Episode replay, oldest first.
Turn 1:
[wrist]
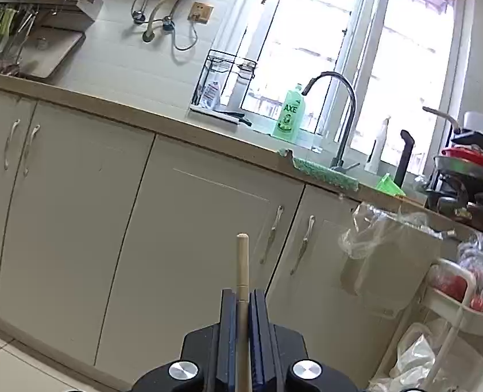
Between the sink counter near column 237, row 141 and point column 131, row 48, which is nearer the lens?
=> the sink counter near column 237, row 141
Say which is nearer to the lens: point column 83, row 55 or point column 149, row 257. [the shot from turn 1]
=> point column 149, row 257
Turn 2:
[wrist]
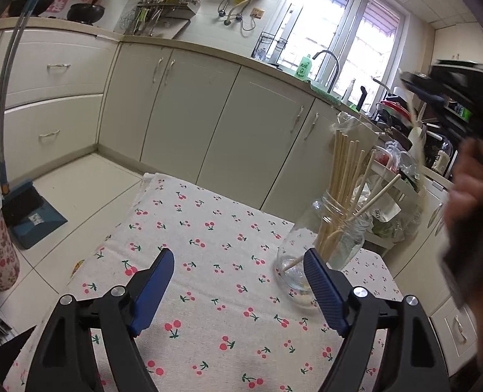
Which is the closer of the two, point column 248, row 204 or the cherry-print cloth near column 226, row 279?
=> the cherry-print cloth near column 226, row 279
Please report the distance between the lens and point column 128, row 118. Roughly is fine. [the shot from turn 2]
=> about 0.9 m
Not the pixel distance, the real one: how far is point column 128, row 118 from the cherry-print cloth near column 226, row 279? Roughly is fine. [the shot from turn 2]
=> about 1.1 m
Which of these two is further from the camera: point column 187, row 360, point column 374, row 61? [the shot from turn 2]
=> point column 374, row 61
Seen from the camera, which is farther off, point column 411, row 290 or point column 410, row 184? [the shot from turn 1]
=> point column 410, row 184
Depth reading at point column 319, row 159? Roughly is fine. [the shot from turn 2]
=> about 0.9 m
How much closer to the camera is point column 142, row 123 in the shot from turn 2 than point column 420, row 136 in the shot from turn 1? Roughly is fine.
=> 0.5 m
